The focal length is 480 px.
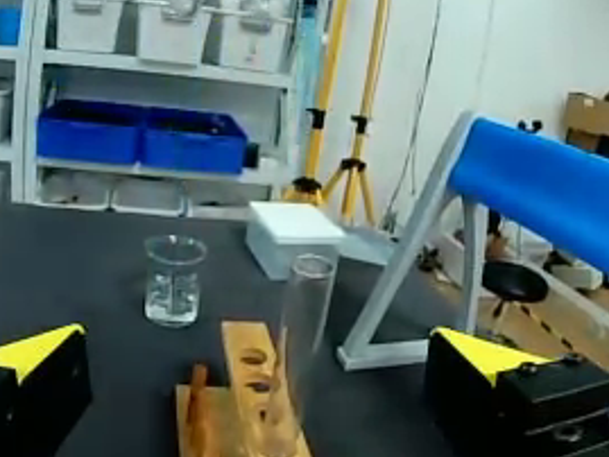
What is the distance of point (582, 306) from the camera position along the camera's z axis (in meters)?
2.10

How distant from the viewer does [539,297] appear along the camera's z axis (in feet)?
5.73

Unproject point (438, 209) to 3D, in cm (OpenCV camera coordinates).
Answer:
(12.4, -1.6, 43.3)

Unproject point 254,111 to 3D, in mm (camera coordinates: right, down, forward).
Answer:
(-255, -602, 2410)

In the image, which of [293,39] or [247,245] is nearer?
[247,245]

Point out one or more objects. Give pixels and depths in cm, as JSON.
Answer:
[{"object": "tube", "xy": [304, 342], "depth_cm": 22.3}]

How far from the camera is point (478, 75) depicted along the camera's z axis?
8.991ft

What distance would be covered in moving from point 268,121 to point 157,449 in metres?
2.24

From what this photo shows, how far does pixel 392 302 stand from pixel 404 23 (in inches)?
88.16

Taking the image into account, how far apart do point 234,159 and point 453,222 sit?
5.326ft

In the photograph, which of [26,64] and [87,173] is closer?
[26,64]

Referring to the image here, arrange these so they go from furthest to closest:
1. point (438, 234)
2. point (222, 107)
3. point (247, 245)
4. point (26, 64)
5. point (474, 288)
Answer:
point (438, 234), point (222, 107), point (26, 64), point (247, 245), point (474, 288)

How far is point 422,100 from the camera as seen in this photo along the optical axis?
2668mm

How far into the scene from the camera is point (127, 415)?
0.36 m

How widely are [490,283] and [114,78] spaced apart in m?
1.96

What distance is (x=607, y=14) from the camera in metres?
2.93

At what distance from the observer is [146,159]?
178.1 centimetres

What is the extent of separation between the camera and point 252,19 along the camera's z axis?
169.2cm
